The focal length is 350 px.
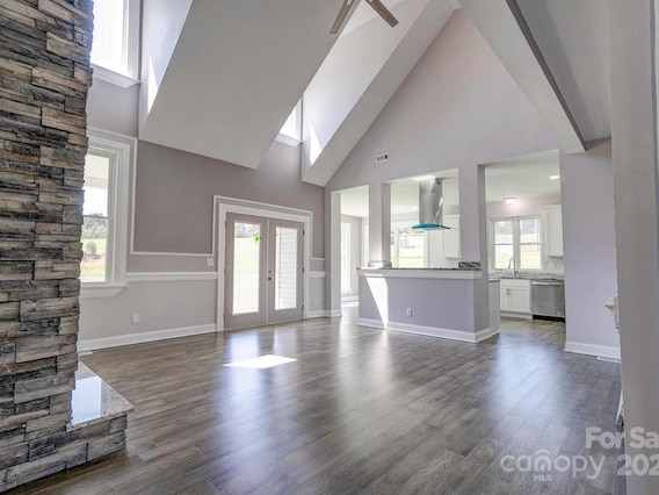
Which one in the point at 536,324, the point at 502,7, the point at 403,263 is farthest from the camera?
the point at 403,263

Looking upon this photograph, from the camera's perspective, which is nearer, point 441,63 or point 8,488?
point 8,488

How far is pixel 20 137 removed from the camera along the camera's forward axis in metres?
1.68

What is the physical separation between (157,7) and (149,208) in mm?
2455

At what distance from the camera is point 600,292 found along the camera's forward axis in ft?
13.3

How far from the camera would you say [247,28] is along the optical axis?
157 inches

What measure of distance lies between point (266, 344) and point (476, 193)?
3.57 meters

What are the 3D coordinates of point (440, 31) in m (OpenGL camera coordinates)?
(1.74, 3.39, -5.44)

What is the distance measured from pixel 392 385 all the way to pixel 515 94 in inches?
163

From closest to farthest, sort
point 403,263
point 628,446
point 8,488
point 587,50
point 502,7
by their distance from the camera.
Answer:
point 628,446 < point 8,488 < point 502,7 < point 587,50 < point 403,263

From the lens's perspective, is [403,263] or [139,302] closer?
[139,302]

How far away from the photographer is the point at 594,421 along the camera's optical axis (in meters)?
2.29

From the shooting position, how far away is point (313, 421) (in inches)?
90.5

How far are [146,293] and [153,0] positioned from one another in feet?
12.1

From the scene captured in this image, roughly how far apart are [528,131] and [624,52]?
167 inches

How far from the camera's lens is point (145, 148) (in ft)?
15.3

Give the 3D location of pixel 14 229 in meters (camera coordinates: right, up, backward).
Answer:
(-1.48, 0.08, -1.65)

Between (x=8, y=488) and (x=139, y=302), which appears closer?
(x=8, y=488)

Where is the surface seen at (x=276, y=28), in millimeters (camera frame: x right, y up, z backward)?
(-624, 2580, -4108)

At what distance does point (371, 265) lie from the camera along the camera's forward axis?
6065mm

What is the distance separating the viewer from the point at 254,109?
4.96m

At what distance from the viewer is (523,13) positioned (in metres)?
2.20

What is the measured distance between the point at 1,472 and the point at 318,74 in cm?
661
